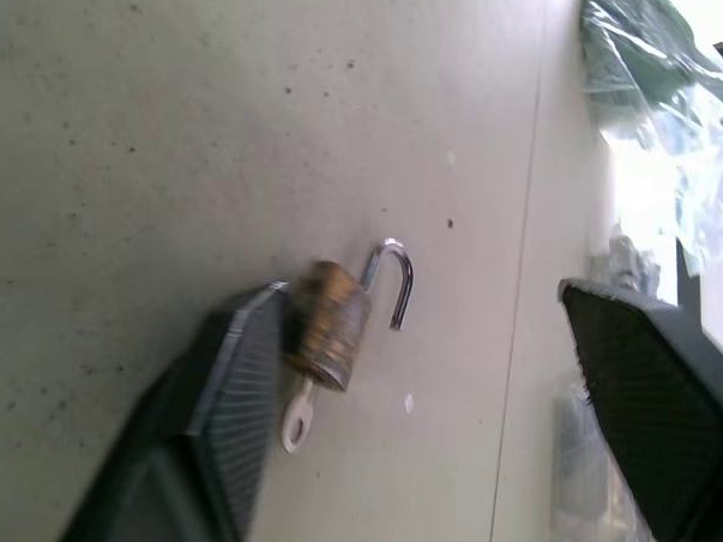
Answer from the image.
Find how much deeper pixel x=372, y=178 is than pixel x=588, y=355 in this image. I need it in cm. 5.5 cm
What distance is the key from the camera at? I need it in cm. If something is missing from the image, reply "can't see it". 11.3 cm
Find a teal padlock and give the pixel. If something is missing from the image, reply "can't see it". can't see it
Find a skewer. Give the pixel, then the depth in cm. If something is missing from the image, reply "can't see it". can't see it
